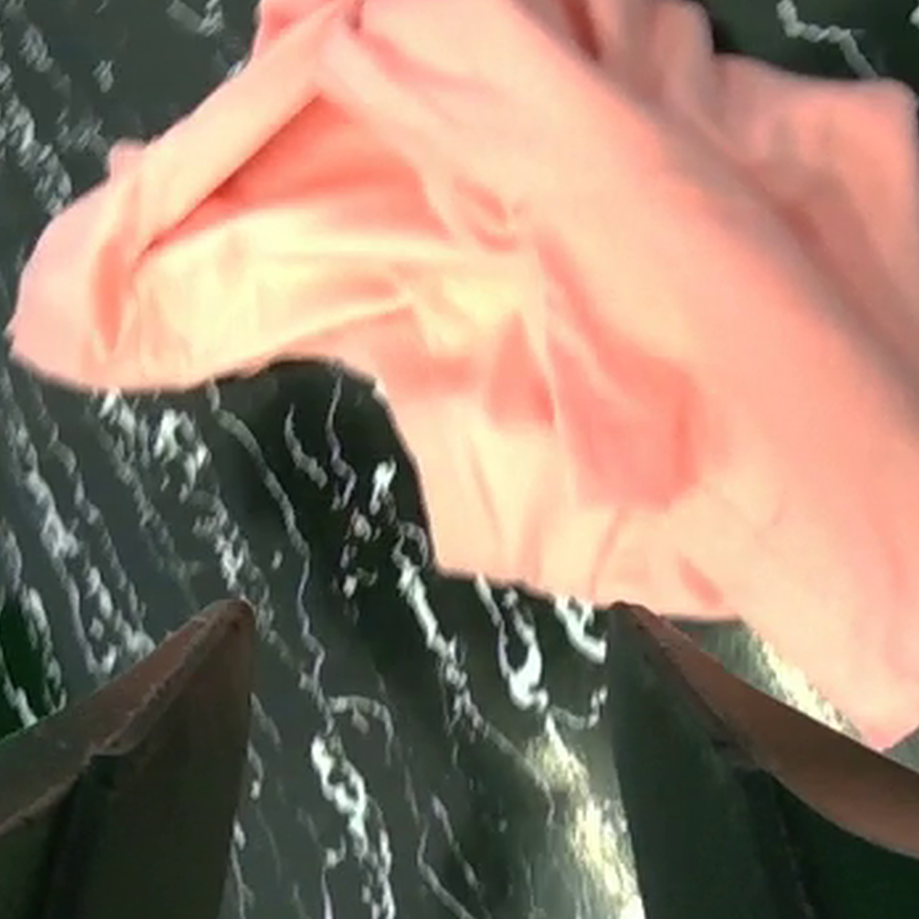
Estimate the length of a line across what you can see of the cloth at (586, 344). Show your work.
True span: about 20.3 cm
Opposite edges: (477, 571), (725, 58)
Apparent span = sqrt((725 - 477)^2 + (571 - 58)^2) = 570 px
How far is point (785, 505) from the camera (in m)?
0.334
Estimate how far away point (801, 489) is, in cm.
32.7
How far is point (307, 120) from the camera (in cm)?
43.4
